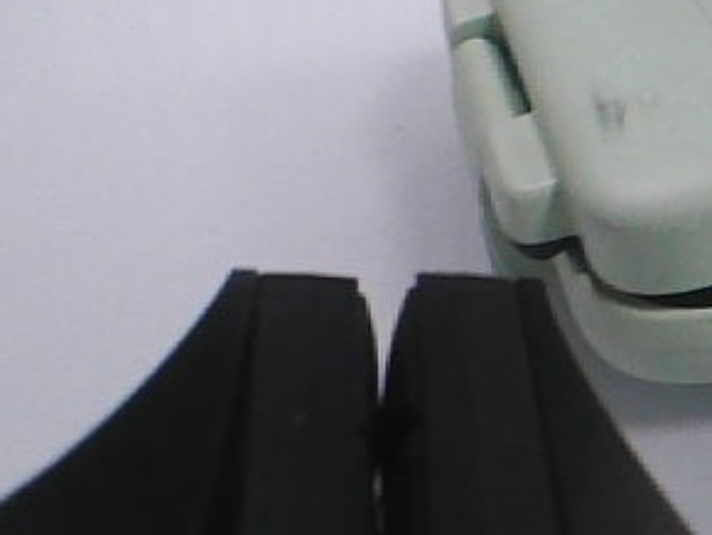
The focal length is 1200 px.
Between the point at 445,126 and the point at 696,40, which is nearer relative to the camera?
the point at 696,40

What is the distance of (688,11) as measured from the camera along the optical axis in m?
0.429

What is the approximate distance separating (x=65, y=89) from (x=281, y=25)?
13.2cm

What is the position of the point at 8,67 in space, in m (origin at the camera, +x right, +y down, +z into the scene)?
(-0.206, -0.118, 0.711)

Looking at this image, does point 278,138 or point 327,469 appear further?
point 278,138

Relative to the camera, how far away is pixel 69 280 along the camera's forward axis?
0.537 meters

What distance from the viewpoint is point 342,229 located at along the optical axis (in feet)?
1.792

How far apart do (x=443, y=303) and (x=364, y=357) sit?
1.0 centimetres

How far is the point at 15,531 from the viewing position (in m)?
0.077

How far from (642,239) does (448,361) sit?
0.280 metres

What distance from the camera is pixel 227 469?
8.7cm

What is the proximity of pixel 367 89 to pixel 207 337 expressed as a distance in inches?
21.65

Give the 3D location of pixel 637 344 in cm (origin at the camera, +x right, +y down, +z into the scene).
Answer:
(9.0, 2.4, 39.0)

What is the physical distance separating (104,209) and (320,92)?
0.451 ft

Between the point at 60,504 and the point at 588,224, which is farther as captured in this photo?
the point at 588,224

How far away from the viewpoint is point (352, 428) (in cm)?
9.4

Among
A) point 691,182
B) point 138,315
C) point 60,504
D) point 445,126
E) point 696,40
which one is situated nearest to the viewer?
point 60,504

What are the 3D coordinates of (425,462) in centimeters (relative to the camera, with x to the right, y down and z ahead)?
(0.5, 1.4, 8.8)

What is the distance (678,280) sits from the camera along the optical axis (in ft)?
1.220

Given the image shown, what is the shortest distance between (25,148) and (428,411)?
57.3 centimetres

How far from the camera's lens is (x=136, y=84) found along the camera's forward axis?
0.678m

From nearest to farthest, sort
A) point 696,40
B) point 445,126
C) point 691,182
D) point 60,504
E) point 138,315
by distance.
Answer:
point 60,504 < point 691,182 < point 696,40 < point 138,315 < point 445,126

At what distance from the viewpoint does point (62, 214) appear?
580 millimetres
